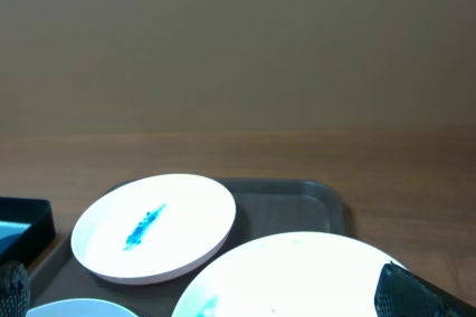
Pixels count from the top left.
The distance between the lens and the tray at 284,205 is 17 inches.
To be in line with the tray at 284,205, the fingertips should slide 4 inches right.
Measured sideways from the fingers, the position of the plate at 152,230 is 2 inches left.
